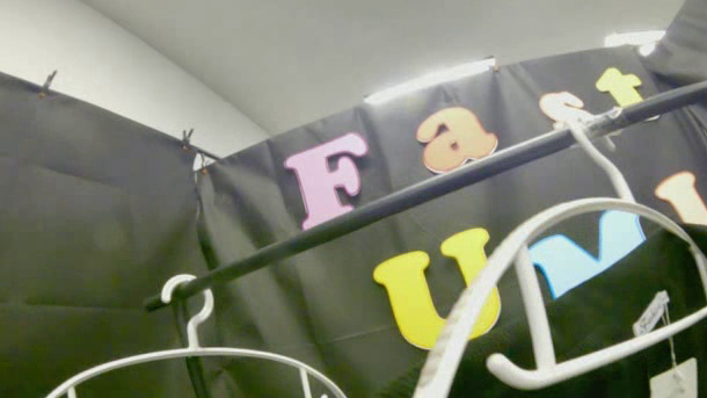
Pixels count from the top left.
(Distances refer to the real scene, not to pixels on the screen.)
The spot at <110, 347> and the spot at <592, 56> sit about 184 centimeters from each other.
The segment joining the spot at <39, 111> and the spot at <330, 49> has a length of 188 centimeters.
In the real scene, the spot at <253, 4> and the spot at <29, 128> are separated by 150 centimeters, point to point.
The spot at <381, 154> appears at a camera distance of 124 centimeters.
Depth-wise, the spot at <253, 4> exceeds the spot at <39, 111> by 96 centimeters.
